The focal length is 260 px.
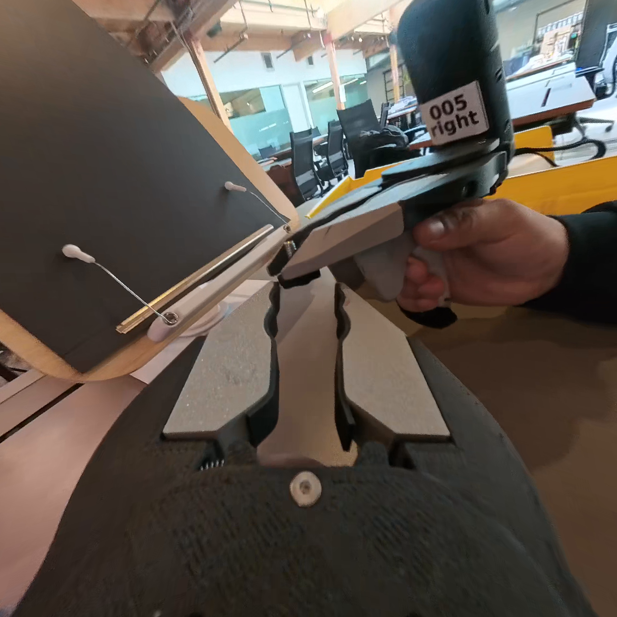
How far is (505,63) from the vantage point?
4.357m

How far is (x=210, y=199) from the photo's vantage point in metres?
0.303

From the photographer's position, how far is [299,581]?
0.130ft

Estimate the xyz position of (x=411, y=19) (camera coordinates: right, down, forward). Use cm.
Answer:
(5.7, -16.1, 14.4)

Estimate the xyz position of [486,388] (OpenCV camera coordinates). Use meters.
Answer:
(0.128, 0.057, 0.186)

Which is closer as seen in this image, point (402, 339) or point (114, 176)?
point (402, 339)

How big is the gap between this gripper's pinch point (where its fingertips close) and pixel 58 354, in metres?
0.181

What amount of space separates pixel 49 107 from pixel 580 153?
3.172ft

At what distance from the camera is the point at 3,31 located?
24.6 cm

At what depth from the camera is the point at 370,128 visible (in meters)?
2.053

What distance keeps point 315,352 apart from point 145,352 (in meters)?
0.152

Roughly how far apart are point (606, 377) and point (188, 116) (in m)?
0.485

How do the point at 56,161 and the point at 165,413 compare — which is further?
the point at 56,161

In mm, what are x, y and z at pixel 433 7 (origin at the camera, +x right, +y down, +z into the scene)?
(65, -157, 135)

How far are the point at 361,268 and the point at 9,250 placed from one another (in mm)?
245

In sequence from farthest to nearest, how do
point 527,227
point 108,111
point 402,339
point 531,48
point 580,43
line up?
point 531,48, point 580,43, point 108,111, point 527,227, point 402,339

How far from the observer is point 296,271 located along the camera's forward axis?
12.6 centimetres

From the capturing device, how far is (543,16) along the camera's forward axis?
428.4 centimetres

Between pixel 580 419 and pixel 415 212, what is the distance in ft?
0.525

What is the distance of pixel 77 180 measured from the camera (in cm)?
22.6

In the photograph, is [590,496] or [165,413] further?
[590,496]

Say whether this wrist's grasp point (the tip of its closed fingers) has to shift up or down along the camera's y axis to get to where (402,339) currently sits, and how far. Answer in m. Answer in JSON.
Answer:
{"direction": "down", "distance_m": 0.026}

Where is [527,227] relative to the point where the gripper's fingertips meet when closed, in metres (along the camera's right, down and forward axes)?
(0.134, -0.034, 0.006)

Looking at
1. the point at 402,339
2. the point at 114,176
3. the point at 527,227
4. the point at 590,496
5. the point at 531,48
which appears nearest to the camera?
the point at 402,339

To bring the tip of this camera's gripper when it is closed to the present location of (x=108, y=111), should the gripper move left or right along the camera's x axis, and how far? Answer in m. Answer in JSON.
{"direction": "left", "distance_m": 0.210}

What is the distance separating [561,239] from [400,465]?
19.6 centimetres

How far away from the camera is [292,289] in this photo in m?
0.398
